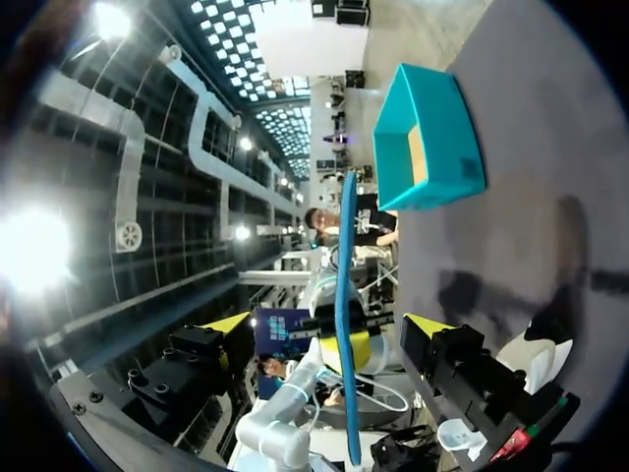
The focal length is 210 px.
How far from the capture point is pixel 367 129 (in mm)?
4474

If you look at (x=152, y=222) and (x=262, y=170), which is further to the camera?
(x=262, y=170)

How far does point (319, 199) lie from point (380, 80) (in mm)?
4367

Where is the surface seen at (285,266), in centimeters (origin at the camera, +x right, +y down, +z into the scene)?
(-148.8, 87.4, 708.7)

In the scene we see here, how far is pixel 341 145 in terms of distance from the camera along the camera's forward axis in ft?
21.795

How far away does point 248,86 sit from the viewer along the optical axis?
512.3 centimetres

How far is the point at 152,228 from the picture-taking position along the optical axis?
3.506 m

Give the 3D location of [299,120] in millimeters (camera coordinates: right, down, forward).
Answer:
(-1056, -4430, 6588)

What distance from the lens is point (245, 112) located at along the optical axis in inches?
244.73

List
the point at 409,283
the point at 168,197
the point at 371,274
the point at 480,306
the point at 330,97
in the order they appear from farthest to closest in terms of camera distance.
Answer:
the point at 330,97
the point at 168,197
the point at 371,274
the point at 409,283
the point at 480,306

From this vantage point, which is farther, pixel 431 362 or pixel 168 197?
pixel 168 197

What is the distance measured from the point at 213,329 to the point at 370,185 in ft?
14.257

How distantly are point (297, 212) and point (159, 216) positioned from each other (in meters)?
4.660

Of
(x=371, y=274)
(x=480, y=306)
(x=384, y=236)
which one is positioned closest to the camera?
(x=480, y=306)

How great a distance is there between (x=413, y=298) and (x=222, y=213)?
6.568 meters

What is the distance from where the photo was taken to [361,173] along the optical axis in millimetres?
4370

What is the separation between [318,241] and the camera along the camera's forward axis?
2957 millimetres

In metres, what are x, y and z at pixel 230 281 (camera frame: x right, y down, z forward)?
(-3.188, 1.300, 6.145)

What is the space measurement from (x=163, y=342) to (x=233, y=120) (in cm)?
696.9

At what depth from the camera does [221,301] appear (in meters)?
5.784

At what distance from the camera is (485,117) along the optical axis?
260mm

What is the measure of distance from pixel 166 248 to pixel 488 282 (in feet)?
18.653
